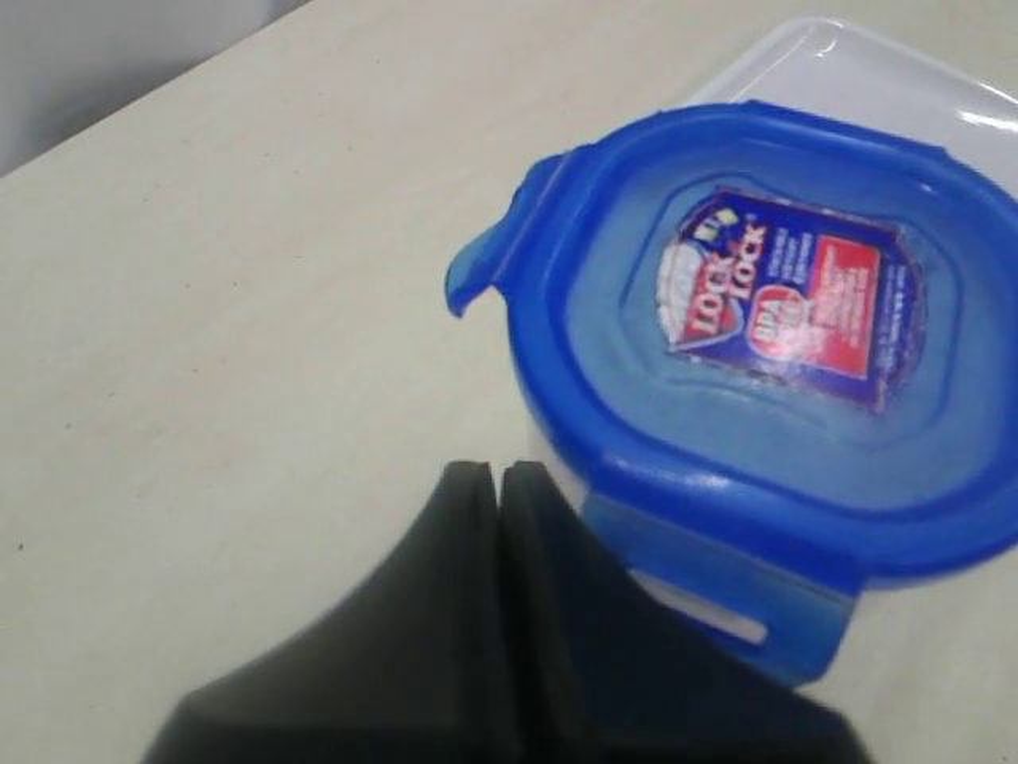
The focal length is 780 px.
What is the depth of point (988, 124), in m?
0.387
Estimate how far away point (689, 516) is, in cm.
10.0
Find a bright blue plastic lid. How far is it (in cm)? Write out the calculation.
Pixel: (761, 298)
Edges: (638, 121), (944, 569)
Apparent span = sqrt((944 - 638)^2 + (569 - 121)^2) = 543 px
Actual span ≈ 8.5 cm
Distance = focal length * actual span / apparent span = 780 * 8.5 / 543 = 12.2 cm
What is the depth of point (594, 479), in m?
0.103
